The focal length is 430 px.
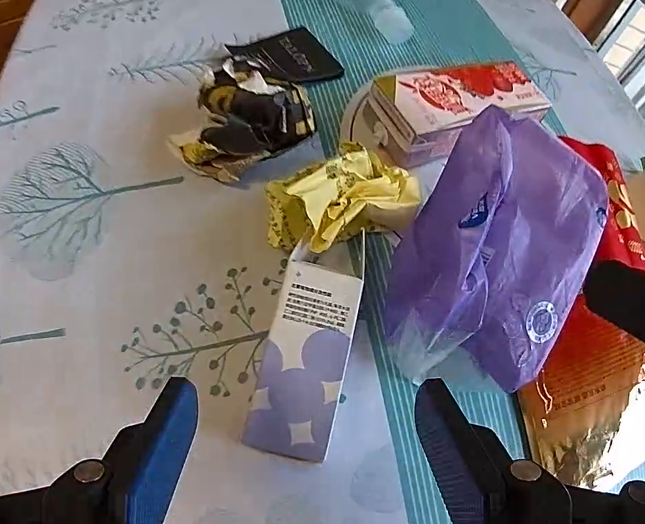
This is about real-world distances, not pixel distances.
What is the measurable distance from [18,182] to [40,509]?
8.83 inches

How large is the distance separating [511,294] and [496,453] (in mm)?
117

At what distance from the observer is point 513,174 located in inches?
7.92

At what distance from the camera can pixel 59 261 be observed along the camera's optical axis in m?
0.199

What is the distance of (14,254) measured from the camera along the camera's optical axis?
0.194 metres

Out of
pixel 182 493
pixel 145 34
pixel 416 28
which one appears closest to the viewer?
pixel 182 493

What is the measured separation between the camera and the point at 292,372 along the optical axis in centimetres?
17.6

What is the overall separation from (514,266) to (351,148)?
0.098 metres

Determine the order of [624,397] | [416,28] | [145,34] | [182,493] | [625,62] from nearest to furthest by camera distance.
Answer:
[182,493]
[624,397]
[145,34]
[416,28]
[625,62]

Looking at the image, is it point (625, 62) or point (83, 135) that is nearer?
point (83, 135)

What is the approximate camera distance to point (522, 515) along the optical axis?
6.4cm

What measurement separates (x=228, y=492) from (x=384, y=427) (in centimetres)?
8.1

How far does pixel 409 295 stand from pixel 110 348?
14.9cm

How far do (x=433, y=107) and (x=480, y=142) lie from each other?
0.047 meters

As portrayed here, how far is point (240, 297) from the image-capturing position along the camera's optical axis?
20.9 cm

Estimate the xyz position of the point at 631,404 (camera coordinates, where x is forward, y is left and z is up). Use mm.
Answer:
(197, -189, -82)

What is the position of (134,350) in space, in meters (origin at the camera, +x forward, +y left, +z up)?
(0.188, 0.091, -0.043)

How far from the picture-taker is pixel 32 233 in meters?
0.201

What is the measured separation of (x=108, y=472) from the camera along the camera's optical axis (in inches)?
2.86

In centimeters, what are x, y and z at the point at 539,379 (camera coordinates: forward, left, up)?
(20.7, -12.1, -6.3)

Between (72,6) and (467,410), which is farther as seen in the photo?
(72,6)

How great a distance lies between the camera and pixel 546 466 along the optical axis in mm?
192
